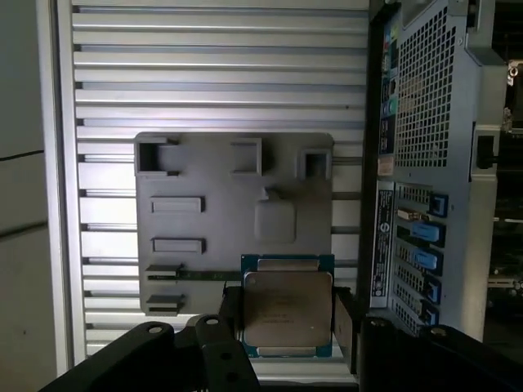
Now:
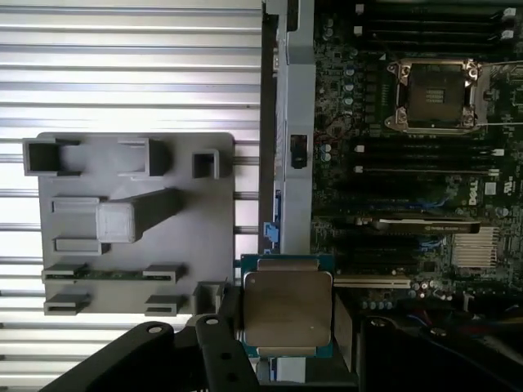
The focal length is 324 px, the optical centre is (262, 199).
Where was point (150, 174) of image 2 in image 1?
[261, 174]
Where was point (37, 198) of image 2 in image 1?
[133, 198]
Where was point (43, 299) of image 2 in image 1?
[138, 300]
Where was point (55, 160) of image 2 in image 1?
[154, 160]
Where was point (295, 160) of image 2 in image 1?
[484, 160]
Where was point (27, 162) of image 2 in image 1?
[137, 162]
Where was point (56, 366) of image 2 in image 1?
hidden
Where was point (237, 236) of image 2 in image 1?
[333, 236]
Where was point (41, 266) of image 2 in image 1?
[136, 267]
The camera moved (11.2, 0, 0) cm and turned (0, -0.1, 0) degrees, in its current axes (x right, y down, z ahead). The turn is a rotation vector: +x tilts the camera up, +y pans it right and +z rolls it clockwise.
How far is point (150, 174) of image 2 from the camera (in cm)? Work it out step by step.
Match in image 1: (261, 174)
Lens distortion: small
Corrected for the turn = (261, 174) rotated by (0, 0.1, 0) degrees = (262, 174)
Disparity in x = 262 - 150 = 112 px
Pixels from centre = 262 - 262 = 0 px
Depth = (focal length × move right - pixels from centre × move ahead) / disparity = (324 × 11.2 - 0 × 0) / 112 = (3628.8 - 0) / 112 = 3628.8 / 112 = 32.4 cm
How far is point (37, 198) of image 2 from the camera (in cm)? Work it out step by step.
Match in image 1: (133, 198)
Lens distortion: small
Corrected for the turn = (133, 198) rotated by (0, 0.1, 0) degrees = (134, 198)
Disparity in x = 134 - 37 = 97 px
Pixels from centre = 134 - 262 = -128 px
Depth = (focal length × move right - pixels from centre × move ahead) / disparity = (324 × 11.2 - (-128) × 0) / 97 = (3628.8 - 0) / 97 = 3628.8 / 97 = 37.4 cm
